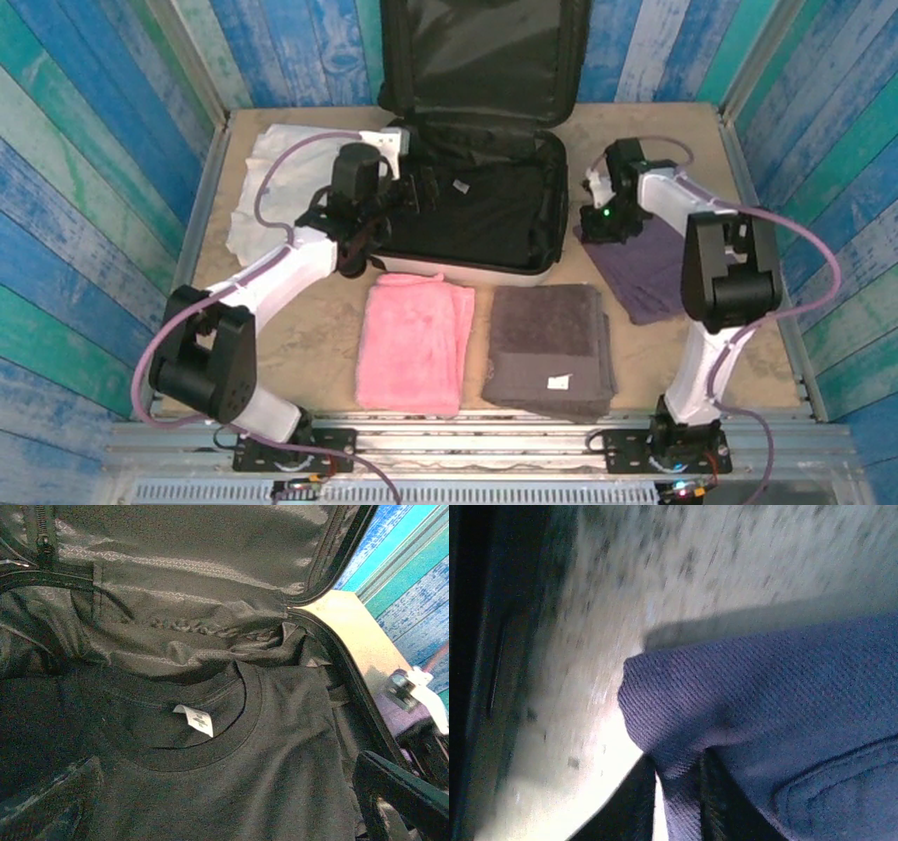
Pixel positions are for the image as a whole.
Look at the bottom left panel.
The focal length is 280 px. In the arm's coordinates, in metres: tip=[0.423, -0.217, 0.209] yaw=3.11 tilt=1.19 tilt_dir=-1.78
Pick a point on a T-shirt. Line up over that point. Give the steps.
T-shirt: at (232, 779)
Going straight down, the gripper lands at: (146, 833)
Gap right in the picture ≈ 0.069 m
Gap up in the picture ≈ 0.047 m
Picture right, in the arm's axes = (cos(yaw), sin(yaw)) = (cos(3.11), sin(3.11)) = (-1.000, 0.032)
Picture up, in the arm's axes = (-sin(yaw), cos(yaw)) = (-0.032, -1.000)
Move = gap right × picture right + gap up × picture up = 0.069 × (-1.000, 0.032) + 0.047 × (-0.032, -1.000) = (-0.071, -0.045) m
Target = tip + move = (0.423, -0.217) + (-0.071, -0.045) = (0.352, -0.262) m
Length of the move = √((-0.071)² + (-0.045)²) = 0.084 m
Lined up before the move (within 0.02 m)? 0.084 ≥ 0.02, so no
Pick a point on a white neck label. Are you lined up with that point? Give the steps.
White neck label: at (194, 719)
Going straight down, the gripper lands at: (146, 833)
Gap right in the picture ≈ 0.021 m
Gap up in the picture ≈ 0.086 m
Picture right, in the arm's axes = (cos(yaw), sin(yaw)) = (cos(3.11), sin(3.11)) = (-1.000, 0.032)
Picture up, in the arm's axes = (-sin(yaw), cos(yaw)) = (-0.032, -1.000)
Move = gap right × picture right + gap up × picture up = 0.021 × (-1.000, 0.032) + 0.086 × (-0.032, -1.000) = (-0.024, -0.085) m
Target = tip + move = (0.423, -0.217) + (-0.024, -0.085) = (0.399, -0.302) m
Length of the move = √((-0.024)² + (-0.085)²) = 0.088 m
Lined up (within 0.02 m)? 0.088 ≥ 0.02, so no
